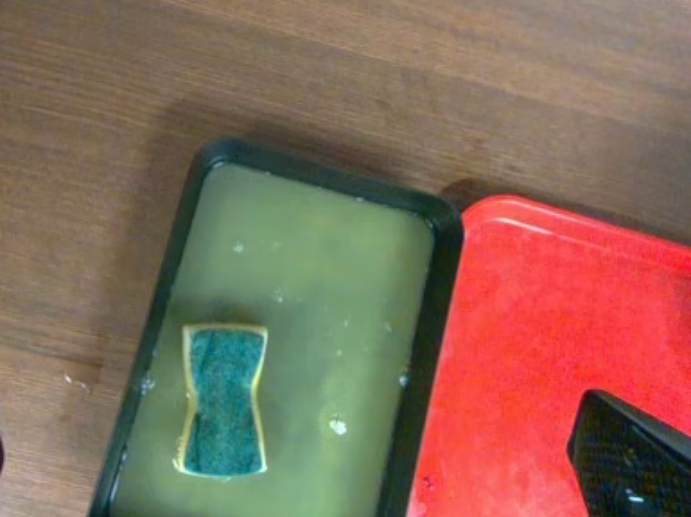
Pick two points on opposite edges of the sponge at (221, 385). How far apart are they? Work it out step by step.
Actual size ≈ 9.3 cm
Edges: (221, 325), (221, 476)
Apparent size = 476 - 325 = 151 px
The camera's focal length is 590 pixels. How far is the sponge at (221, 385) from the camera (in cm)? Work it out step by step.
Depth = focal length × actual size / apparent size = 590 × 9.3 / 151 = 36.3 cm
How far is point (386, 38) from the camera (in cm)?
45.4
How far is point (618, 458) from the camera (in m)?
0.083
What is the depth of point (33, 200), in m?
0.402
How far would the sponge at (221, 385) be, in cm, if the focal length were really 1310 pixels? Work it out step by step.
Depth = focal length × actual size / apparent size = 1310 × 9.3 / 151 = 80.7 cm
